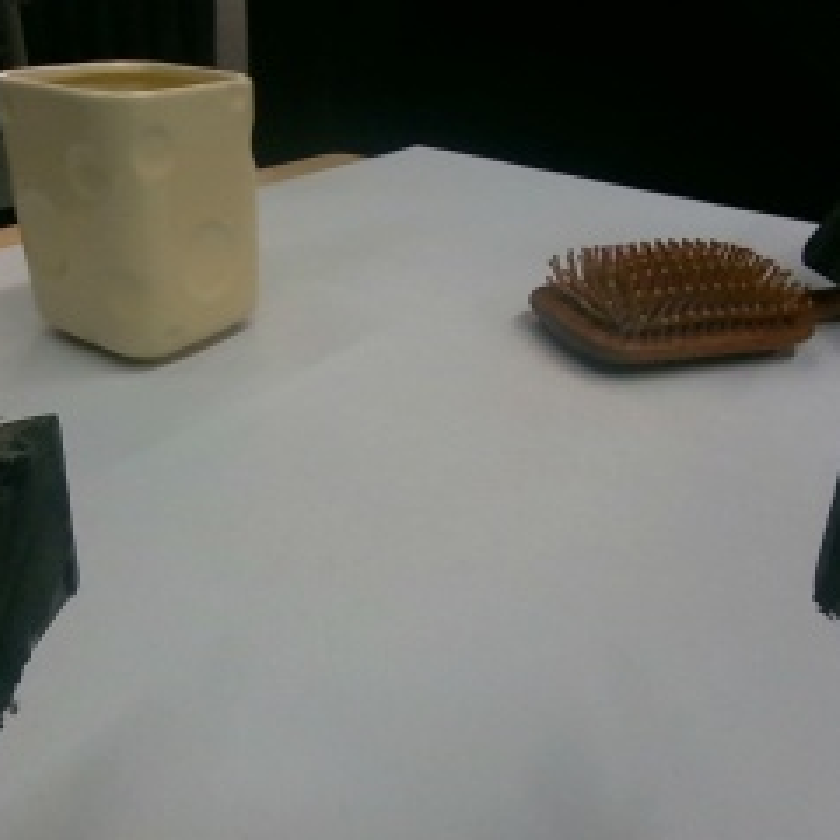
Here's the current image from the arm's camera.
If I nudge the hairbrush away from the cup, which way does it travel in the photo, right or left?
1) left 2) right
Answer:
2
From the camera's view, which of right or left makes the statement 'the hairbrush lies to the ___ of the cup' untrue?
1) right 2) left
Answer:
2
